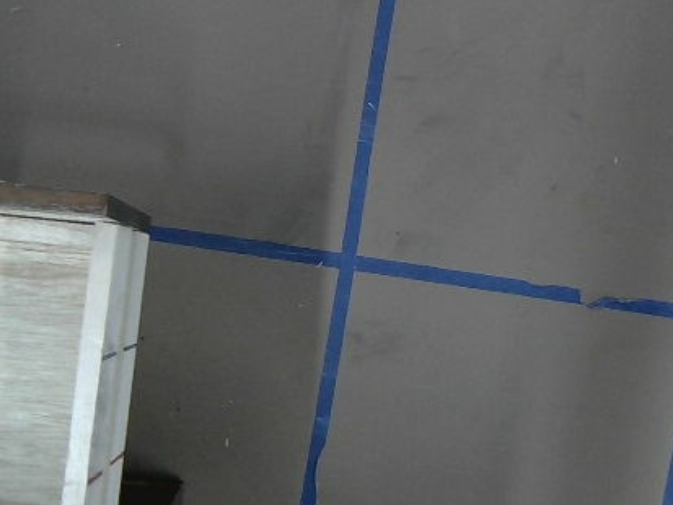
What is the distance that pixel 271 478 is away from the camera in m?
0.486

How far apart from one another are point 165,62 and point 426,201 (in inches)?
7.22

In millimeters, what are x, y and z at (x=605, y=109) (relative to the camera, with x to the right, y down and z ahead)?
(172, -91, 481)

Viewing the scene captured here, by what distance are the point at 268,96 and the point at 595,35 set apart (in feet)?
0.694

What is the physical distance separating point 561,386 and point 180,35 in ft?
1.082

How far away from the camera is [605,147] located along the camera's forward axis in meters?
0.482

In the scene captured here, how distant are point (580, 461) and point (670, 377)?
81 mm

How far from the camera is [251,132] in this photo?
0.478 m

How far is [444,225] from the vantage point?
48.2cm

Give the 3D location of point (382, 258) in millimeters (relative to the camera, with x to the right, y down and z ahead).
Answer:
(29, 4, 482)

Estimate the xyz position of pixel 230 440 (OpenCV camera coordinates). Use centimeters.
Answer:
(-6.8, 12.1, 48.5)

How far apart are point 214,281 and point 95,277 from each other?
0.165 meters

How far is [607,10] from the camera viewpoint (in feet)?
1.569

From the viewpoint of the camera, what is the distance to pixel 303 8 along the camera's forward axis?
1.559 ft

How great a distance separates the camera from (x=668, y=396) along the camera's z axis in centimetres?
48.9

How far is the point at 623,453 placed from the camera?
490 millimetres

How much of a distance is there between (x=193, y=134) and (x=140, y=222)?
132 millimetres

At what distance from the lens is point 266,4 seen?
475 millimetres
